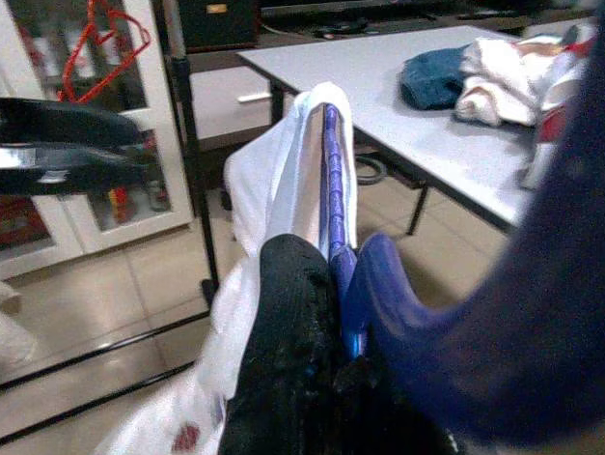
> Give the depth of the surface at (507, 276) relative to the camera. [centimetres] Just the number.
6.4
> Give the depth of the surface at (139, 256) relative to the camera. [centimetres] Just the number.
135.5
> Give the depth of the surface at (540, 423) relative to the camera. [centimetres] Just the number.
6.1
